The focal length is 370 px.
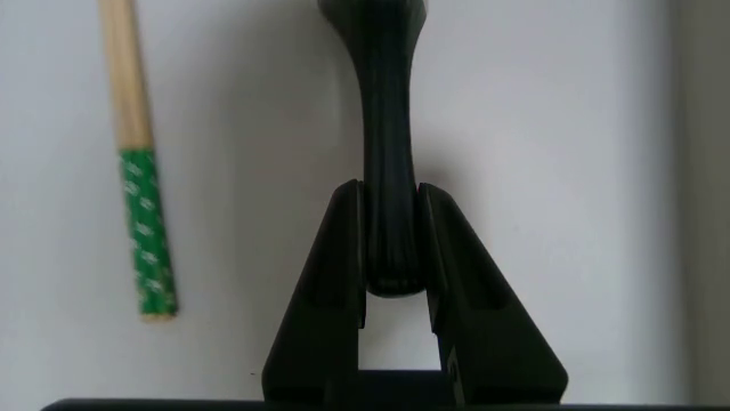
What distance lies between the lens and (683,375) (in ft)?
0.548

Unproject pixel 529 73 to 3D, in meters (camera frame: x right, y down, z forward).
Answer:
(0.075, -0.059, 0.166)

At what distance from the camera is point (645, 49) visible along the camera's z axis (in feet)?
0.562

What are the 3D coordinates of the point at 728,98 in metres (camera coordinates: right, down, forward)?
(0.149, -0.043, 0.152)

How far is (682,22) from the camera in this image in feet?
0.563

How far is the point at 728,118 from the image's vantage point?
15.1 centimetres

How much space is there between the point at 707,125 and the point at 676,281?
71 mm

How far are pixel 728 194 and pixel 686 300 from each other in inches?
1.99

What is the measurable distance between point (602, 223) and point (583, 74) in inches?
2.77

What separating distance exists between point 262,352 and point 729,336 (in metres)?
0.196

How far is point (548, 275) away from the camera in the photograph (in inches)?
6.99

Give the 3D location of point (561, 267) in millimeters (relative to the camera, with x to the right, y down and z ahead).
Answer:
(96, 30, 179)

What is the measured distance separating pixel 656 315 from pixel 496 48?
0.484 feet

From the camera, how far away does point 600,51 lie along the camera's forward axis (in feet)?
0.547

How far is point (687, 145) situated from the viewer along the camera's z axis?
0.167m

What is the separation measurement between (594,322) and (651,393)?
0.134 feet

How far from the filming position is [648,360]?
17.9 centimetres

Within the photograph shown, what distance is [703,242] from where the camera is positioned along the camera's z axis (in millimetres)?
161
